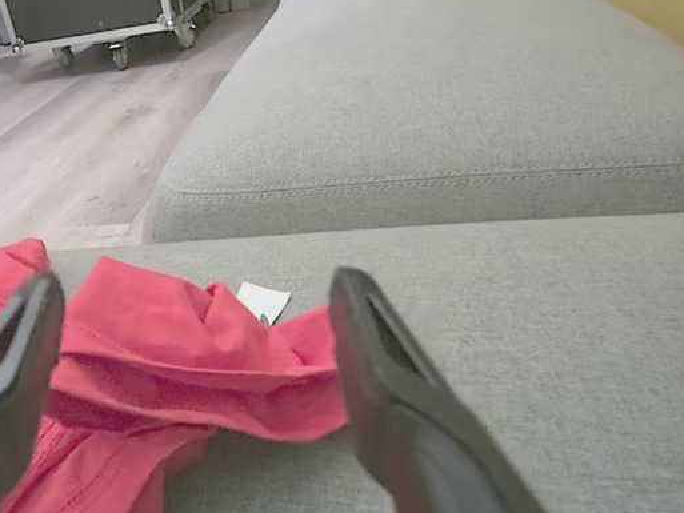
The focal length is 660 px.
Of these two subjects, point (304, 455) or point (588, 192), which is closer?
point (304, 455)

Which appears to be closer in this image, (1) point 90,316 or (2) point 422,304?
(1) point 90,316

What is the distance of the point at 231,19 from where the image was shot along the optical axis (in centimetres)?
324.8

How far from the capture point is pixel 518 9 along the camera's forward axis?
3.060ft

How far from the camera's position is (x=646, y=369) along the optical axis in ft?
0.90

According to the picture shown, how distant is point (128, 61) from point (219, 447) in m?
2.75

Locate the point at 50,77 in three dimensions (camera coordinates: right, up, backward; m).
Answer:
(-1.264, 0.789, -2.670)

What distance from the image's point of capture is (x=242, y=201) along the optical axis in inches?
22.83

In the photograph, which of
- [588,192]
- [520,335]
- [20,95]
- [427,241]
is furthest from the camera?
[20,95]

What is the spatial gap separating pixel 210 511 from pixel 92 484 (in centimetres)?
4.4

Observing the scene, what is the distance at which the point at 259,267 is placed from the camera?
37.7 cm

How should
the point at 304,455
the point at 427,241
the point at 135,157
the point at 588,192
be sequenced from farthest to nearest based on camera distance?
1. the point at 135,157
2. the point at 588,192
3. the point at 427,241
4. the point at 304,455

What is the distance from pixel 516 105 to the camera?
24.41 inches

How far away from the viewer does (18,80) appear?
270.6 centimetres

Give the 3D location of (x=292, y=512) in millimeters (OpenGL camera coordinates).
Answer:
(-16, -83, -217)

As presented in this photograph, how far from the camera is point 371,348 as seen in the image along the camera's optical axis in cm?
9.4

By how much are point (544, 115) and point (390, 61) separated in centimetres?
21.6

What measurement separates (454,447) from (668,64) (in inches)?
27.73

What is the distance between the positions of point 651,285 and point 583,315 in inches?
1.72

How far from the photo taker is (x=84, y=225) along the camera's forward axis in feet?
4.33

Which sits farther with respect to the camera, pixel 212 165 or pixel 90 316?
pixel 212 165

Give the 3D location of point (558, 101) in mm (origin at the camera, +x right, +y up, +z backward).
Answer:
(181, 134, -618)

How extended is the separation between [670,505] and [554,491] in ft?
0.10
